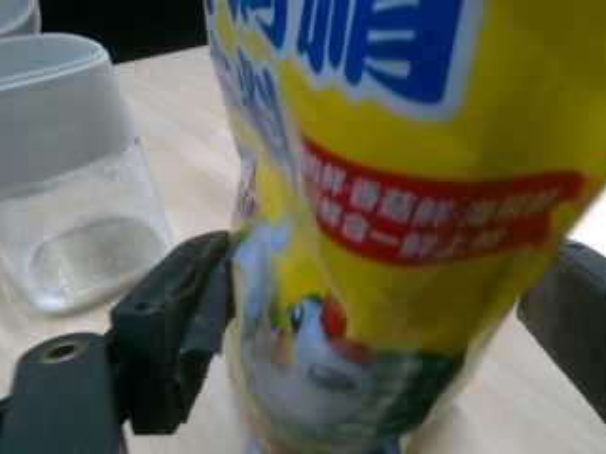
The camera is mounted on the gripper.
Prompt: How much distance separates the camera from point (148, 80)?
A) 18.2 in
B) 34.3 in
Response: A) 18.2 in

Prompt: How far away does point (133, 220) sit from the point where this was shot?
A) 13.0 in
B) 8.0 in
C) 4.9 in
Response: B) 8.0 in

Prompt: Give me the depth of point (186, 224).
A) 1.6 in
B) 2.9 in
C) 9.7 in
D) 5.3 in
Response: C) 9.7 in

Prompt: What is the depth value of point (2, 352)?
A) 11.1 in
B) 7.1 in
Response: B) 7.1 in

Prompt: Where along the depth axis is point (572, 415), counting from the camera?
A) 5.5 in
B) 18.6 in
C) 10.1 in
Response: A) 5.5 in

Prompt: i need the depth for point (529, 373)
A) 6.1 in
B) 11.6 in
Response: A) 6.1 in

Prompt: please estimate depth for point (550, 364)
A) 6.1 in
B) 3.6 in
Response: A) 6.1 in

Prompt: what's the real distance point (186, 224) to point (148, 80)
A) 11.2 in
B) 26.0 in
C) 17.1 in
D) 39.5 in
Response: A) 11.2 in

